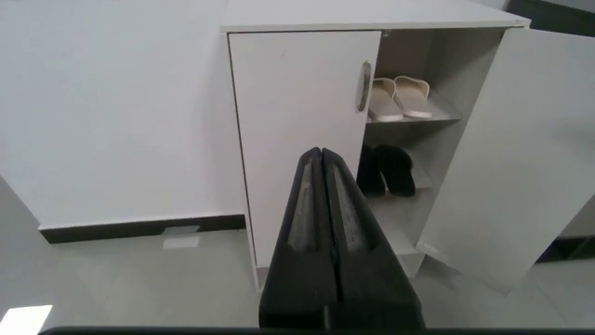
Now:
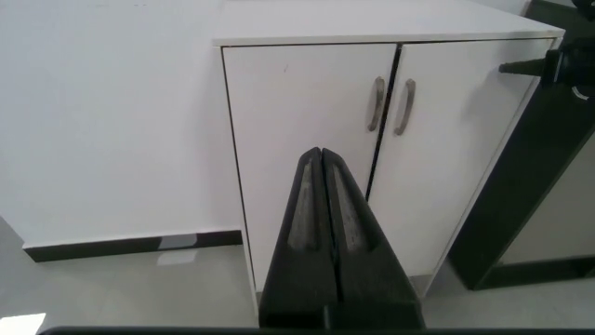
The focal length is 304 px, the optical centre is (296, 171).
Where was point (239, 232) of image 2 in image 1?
[242, 216]
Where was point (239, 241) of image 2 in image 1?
[242, 225]
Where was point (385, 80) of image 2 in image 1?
[371, 64]
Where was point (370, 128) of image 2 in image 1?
[359, 108]
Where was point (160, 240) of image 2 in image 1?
[166, 224]
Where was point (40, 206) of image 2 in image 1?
[56, 189]
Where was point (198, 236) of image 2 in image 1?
[203, 220]
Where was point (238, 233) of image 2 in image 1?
[242, 217]
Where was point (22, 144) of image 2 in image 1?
[42, 129]
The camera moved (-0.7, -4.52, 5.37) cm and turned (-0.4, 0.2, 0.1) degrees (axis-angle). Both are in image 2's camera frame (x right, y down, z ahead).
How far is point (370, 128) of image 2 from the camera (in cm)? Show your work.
Match in image 1: (359, 108)
Lens distortion: small
Without the rotation = (359, 108) rotated by (0.4, -0.2, -0.1) degrees = (358, 106)
Shift in y = 106 − 128 = -22 px
Pixels from centre = 106 − 171 = -65 px
Depth = (focal length × move down − pixels from centre × move ahead) / shift = (304 × (-4.52) − (-65) × 5.37) / (-22) = (-1374.08 − (-349.05)) / (-22) = -1025.03 / (-22) = 46.6 cm
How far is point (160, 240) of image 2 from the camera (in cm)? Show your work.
Match in image 1: (166, 224)
Lens distortion: small
Without the rotation = (166, 224) rotated by (0.4, -0.2, -0.1) degrees = (165, 222)
Shift in y = 222 − 240 = -18 px
Pixels from centre = 222 − 171 = 51 px
Depth = (focal length × move down − pixels from centre × move ahead) / shift = (304 × (-4.52) − 51 × 5.37) / (-18) = (-1374.08 − 273.87) / (-18) = -1647.95 / (-18) = 91.6 cm
